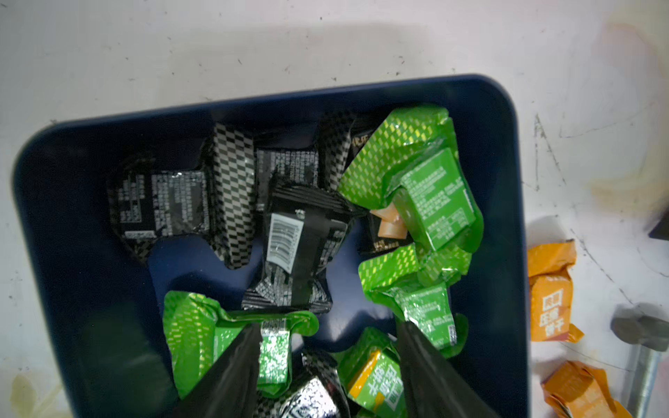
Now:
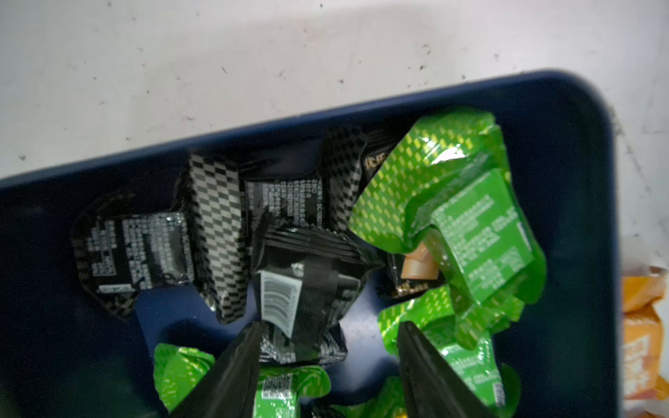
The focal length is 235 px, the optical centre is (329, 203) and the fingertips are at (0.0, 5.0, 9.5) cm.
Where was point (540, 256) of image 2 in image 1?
[479, 216]
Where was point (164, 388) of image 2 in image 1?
[171, 332]
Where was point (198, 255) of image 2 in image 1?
[214, 208]
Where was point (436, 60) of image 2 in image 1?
[408, 69]
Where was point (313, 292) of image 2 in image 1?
[310, 231]
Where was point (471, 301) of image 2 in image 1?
[430, 249]
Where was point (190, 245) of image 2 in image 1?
[208, 199]
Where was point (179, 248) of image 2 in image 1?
[199, 201]
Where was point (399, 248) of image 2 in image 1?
[376, 207]
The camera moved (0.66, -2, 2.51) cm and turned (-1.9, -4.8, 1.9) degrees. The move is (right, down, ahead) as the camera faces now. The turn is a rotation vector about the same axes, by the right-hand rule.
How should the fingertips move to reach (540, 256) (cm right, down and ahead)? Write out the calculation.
Match in image 1: (479, 216)
Lens distortion: small
Corrected for the turn = (479, 216) rotated by (1.9, 4.8, -1.9) degrees = (508, 203)
Parallax in y = 203 - 256 = -53 px
Pixels from centre = 203 - 203 = 0 px
Depth = (focal length * move down - pixels from centre * move ahead) / parallax = (235 * (-2) - 0 * 2.51) / (-53) = (-470 - 0) / (-53) = -470 / (-53) = 8.9 cm
Right of the camera = (x - centre x) * depth / focal length = (540 - 329) * 8.9 / 235 = 8.0 cm
Down from the camera = (y - centre y) * depth / focal length = (256 - 203) * 8.9 / 235 = 2.0 cm
Offset = (right, down, depth) - fingertips = (8.0, 2.0, 8.9) - (0.0, 5.0, 9.5) = (8.0, -3.0, -0.6) cm
Would the fingertips close on that exact spot? no
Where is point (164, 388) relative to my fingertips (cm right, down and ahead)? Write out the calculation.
Match in image 1: (171, 332)
Lens distortion: small
Corrected for the turn = (171, 332) rotated by (1.9, 4.8, -1.9) degrees = (204, 321)
Parallax in y = 321 - 388 = -67 px
Pixels from centre = 321 - 203 = 118 px
Depth = (focal length * move down - pixels from centre * move ahead) / parallax = (235 * (-2) - 118 * 2.51) / (-67) = (-470 - 296.18) / (-67) = -766.18 / (-67) = 11.4 cm
Right of the camera: about -8.0 cm
Down from the camera: about 8.4 cm
Offset = (right, down, depth) - fingertips = (-8.0, 8.4, 11.4) - (0.0, 5.0, 9.5) = (-8.0, 3.4, 1.9) cm
Would the fingertips close on that exact spot? no
